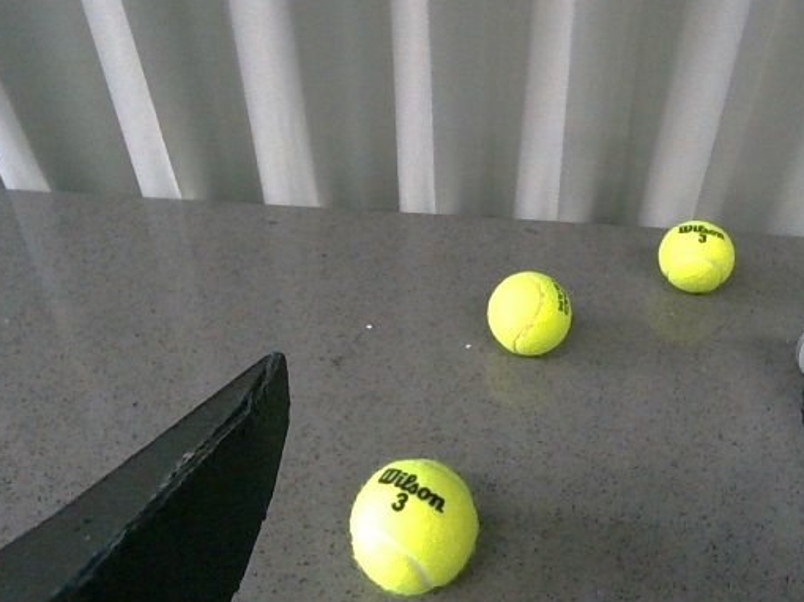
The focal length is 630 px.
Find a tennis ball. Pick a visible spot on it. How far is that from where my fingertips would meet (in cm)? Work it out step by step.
Where the fingertips would meet: pixel (538, 381), depth ~ 10.2 cm
Tennis ball: pixel (412, 514), depth ~ 31.3 cm
Ahead = object depth - fingertip depth = 31.3 - 10.2 = 21.1 cm
Right of the fingertips ~ -4.4 cm
Down from the fingertips ~ 11.1 cm
Straight-line distance = sqrt(ahead**2 + right**2 + down**2) = sqrt(21.1**2 + (-4.4)**2 + 11.1**2) = 24.2 cm
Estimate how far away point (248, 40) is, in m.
0.611
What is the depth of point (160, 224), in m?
0.659
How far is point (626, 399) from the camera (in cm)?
47.2
